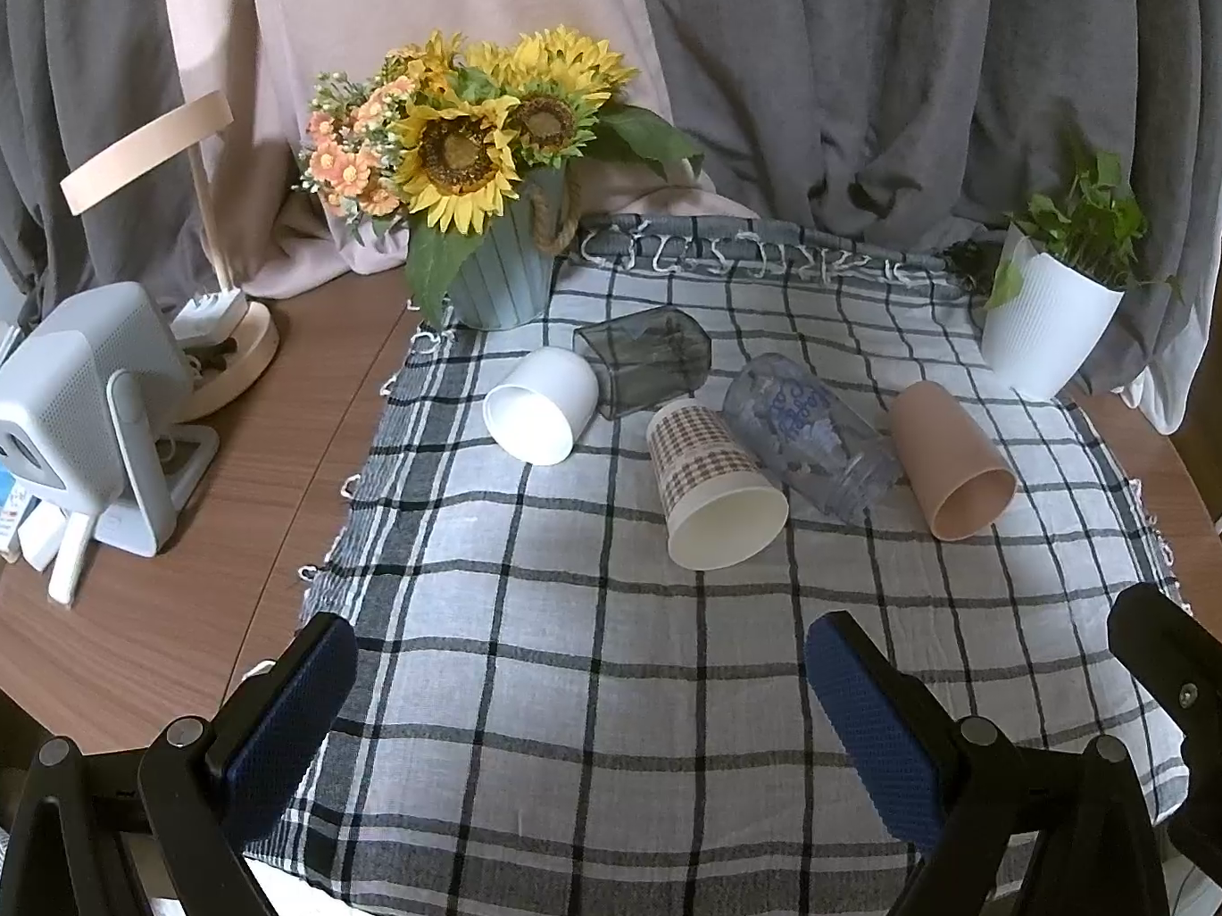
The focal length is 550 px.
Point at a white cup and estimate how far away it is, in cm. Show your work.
Location: (538, 409)
Edges: (503, 448), (589, 364)
Size in the image = √((589 − 503)² + (448 − 364)²) = 120 px
Actual size ≈ 8.5 cm
Distance from the camera = focal length × actual size / size in the image = 550 × 8.5 / 120 = 39.0 cm
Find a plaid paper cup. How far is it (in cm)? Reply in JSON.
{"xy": [711, 485], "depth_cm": 29.1}
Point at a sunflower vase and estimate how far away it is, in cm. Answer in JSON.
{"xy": [489, 212], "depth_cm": 32.8}
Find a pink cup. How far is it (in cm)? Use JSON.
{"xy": [948, 458], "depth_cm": 30.4}
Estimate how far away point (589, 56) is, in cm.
35.1
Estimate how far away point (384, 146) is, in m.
0.292
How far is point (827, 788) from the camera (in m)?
0.233
